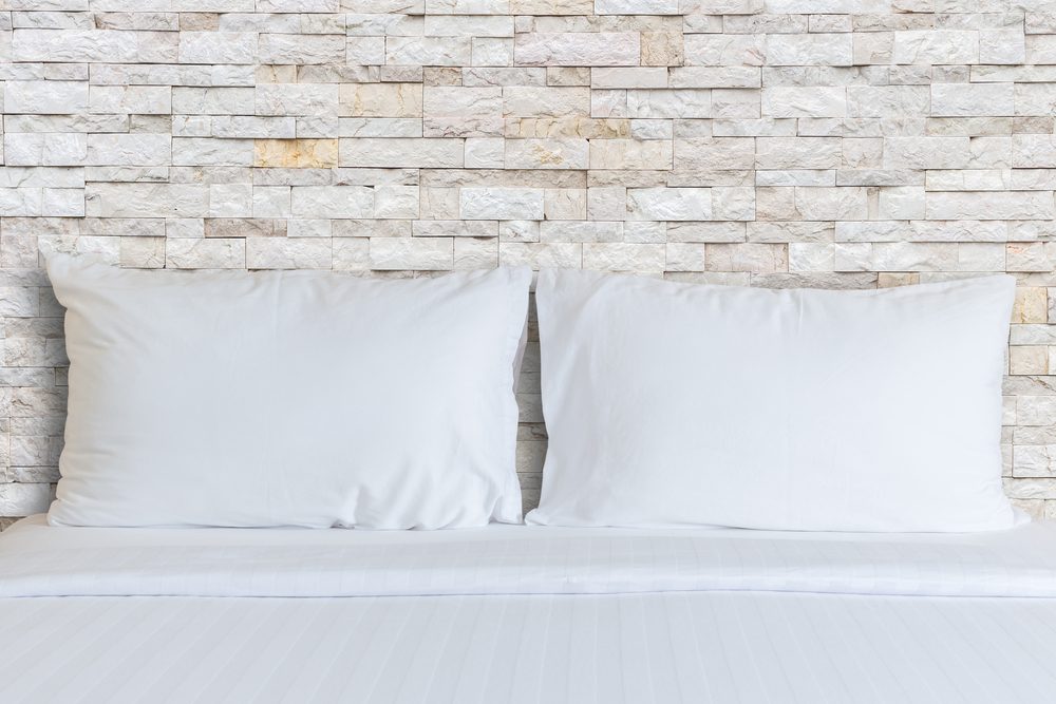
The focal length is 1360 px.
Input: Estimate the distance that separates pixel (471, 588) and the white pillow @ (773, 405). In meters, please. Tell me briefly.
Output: 0.53 m
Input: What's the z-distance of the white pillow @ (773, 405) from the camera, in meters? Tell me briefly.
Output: Maybe 1.97 m.
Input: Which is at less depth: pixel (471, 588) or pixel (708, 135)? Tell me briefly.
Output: Pixel (471, 588) is the nearer one.
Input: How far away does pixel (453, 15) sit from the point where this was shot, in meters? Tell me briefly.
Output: 2.19 m, roughly.
